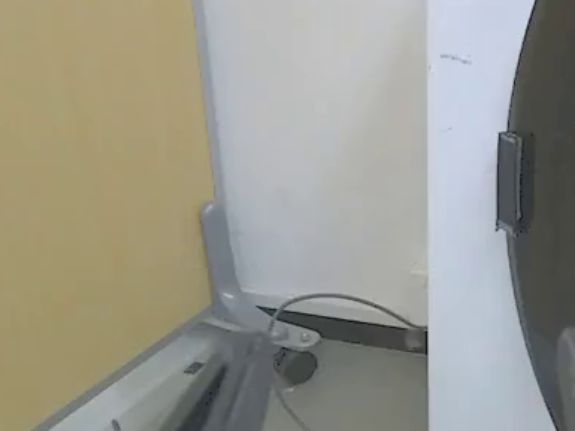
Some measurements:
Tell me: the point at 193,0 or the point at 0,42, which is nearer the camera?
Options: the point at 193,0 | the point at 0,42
the point at 0,42
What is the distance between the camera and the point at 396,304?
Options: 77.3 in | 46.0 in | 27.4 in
46.0 in
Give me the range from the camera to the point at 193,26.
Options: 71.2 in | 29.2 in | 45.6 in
45.6 in
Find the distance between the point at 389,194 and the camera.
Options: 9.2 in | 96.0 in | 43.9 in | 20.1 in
43.9 in
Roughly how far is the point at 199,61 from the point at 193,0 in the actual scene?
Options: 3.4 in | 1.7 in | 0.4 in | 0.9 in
3.4 in
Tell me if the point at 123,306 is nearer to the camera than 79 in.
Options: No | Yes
Yes
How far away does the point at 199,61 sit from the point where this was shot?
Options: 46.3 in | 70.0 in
46.3 in
